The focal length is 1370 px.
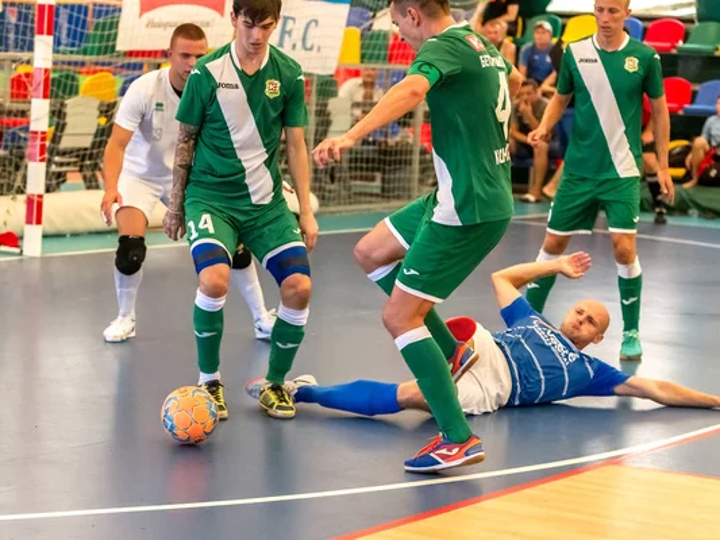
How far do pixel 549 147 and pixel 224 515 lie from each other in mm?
11706

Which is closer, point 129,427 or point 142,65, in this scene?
point 129,427

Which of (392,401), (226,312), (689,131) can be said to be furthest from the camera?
(689,131)

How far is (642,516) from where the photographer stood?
4.85 metres

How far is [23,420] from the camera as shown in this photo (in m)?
5.89

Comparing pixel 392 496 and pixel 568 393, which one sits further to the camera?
pixel 568 393

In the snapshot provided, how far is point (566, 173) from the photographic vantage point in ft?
25.9

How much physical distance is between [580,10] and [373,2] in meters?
4.64

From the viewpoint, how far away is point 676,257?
11.7m

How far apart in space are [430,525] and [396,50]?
1093 cm

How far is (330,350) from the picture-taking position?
757 cm

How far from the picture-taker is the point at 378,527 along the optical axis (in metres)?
4.63

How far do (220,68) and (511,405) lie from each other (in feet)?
6.75

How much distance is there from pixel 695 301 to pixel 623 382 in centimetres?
339

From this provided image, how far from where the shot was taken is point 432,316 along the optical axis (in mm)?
6086

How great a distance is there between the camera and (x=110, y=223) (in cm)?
742

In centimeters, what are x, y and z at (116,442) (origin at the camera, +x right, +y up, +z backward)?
(-100, -71, -561)

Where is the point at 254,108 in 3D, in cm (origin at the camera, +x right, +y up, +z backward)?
(-47, 72, -611)

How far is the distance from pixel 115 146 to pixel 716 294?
475 centimetres

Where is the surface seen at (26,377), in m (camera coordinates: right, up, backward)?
(-1.63, -0.52, -6.67)

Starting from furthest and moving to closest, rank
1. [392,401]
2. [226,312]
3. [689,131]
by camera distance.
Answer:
[689,131] → [226,312] → [392,401]

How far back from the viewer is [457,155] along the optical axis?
524 centimetres

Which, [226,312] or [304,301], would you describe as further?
[226,312]
